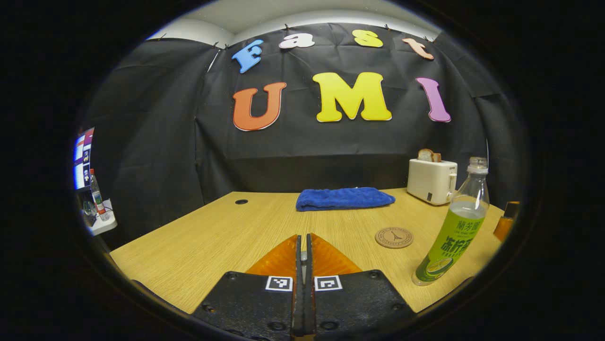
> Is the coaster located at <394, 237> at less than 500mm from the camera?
yes
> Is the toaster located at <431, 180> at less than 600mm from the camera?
yes
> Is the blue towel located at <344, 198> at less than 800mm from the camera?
yes
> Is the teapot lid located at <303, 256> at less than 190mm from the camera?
yes
